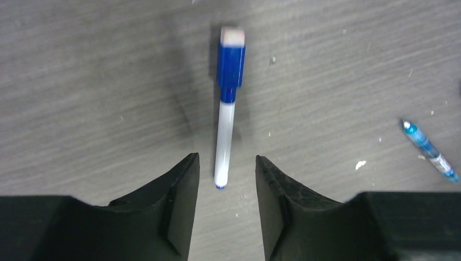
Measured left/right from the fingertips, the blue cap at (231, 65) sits 0.3 cm to the right.
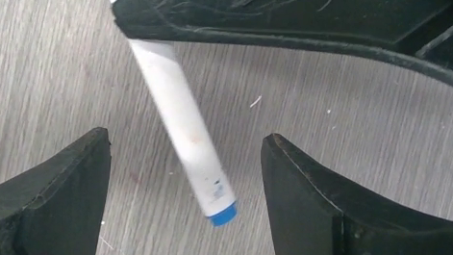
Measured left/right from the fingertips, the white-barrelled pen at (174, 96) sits 0.3 cm to the left.
